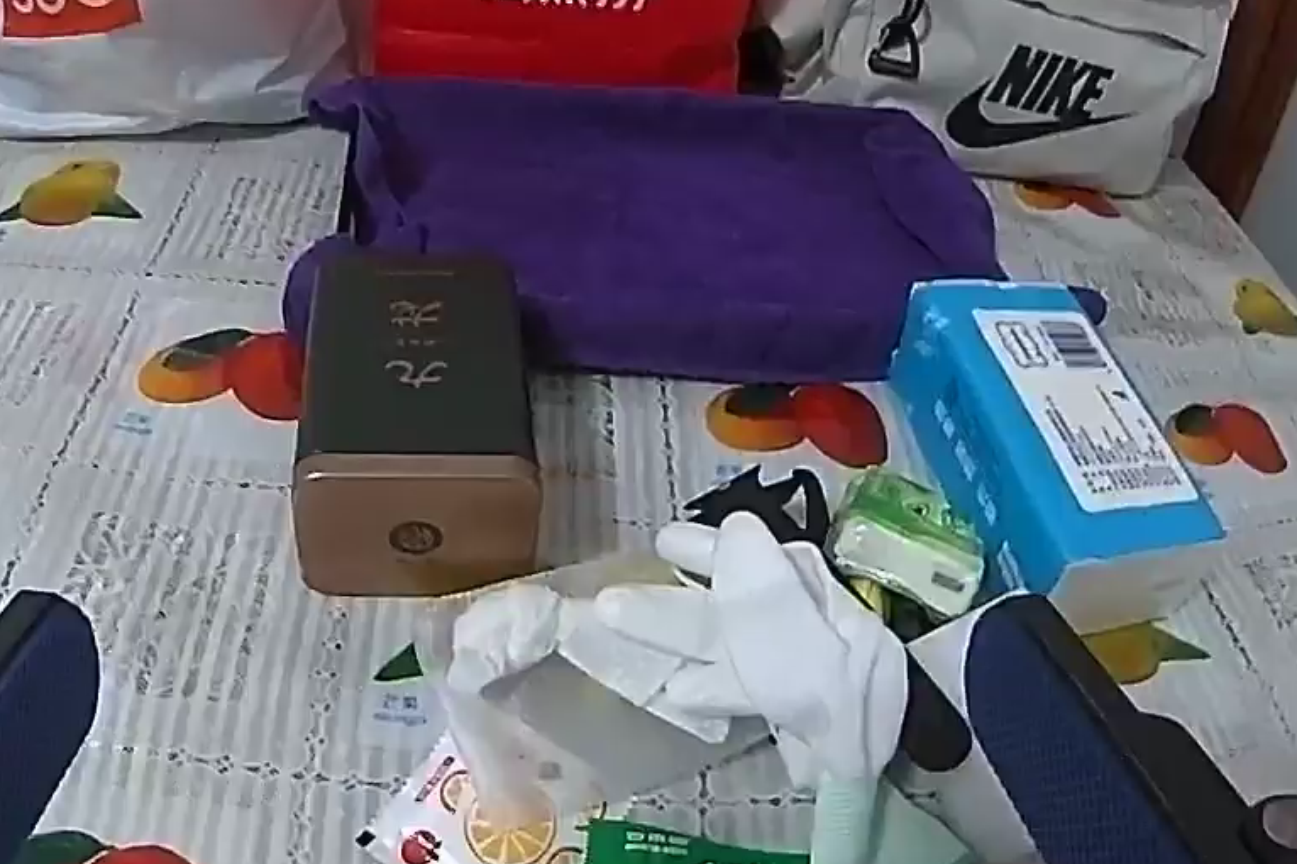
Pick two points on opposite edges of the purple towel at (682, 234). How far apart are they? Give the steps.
Real size ≈ 33.4 cm
Edge pixels: (353, 207), (994, 260)
Size in the image = √((994 − 353)² + (260 − 207)²) = 643 px
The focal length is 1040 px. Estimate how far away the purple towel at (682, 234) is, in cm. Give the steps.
Depth = focal length × real size / size in the image = 1040 × 33.4 / 643 = 54.0 cm
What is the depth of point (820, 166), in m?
0.609
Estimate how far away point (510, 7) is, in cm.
59.9
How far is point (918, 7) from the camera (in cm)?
59.5
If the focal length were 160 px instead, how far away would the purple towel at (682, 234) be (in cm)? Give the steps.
Depth = focal length × real size / size in the image = 160 × 33.4 / 643 = 8.3 cm
